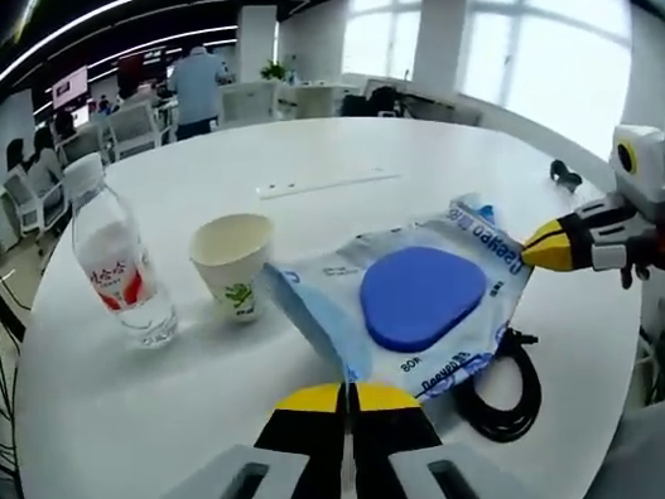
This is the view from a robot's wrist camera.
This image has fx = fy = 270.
> Tell me the distance from the viewpoint to the surface at (297, 43). (Unit: centimeters)
461.3 cm.
> Where along the depth axis is the surface at (350, 217), counting from the camera in centimeters?
39.0 cm.
> Find the depth of the surface at (499, 318). (Unit: centimeters)
16.1 cm.
